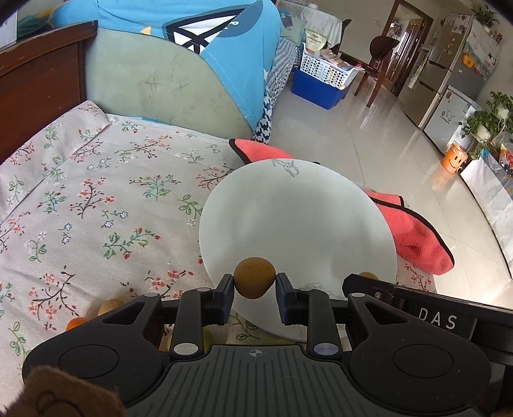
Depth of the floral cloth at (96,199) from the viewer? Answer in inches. 8.4
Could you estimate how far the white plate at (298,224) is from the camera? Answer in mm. 246
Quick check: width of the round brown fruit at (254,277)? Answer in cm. 2.4
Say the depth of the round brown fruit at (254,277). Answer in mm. 139
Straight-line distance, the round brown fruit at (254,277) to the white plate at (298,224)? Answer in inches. 4.7
